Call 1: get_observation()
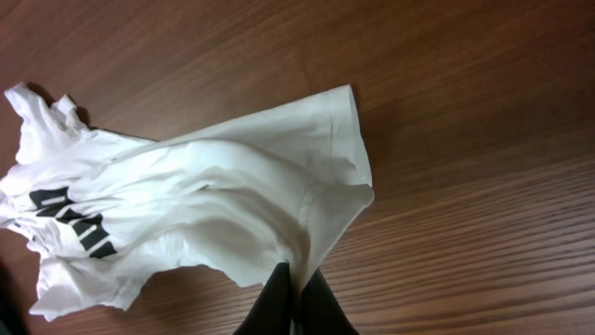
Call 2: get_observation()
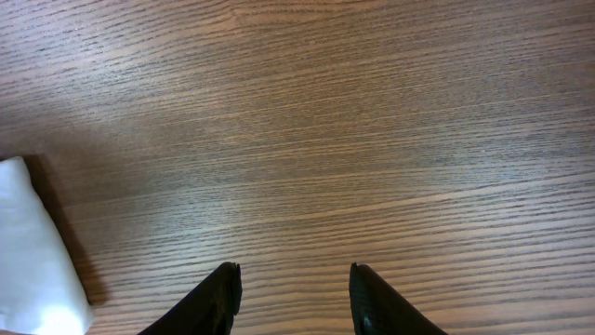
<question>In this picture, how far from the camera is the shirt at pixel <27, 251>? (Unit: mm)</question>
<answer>approx. 231 mm</answer>
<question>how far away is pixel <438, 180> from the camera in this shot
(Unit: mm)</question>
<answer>approx. 194 mm</answer>
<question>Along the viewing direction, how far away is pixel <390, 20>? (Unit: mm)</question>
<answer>approx. 160 mm</answer>
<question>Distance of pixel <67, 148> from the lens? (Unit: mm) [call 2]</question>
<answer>approx. 203 mm</answer>
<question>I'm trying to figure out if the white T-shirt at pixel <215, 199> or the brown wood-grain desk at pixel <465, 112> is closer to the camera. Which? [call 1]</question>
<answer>the brown wood-grain desk</answer>
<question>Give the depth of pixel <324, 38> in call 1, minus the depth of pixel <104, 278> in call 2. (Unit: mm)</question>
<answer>91 mm</answer>
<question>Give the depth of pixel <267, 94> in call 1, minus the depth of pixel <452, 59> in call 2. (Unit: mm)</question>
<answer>204 mm</answer>
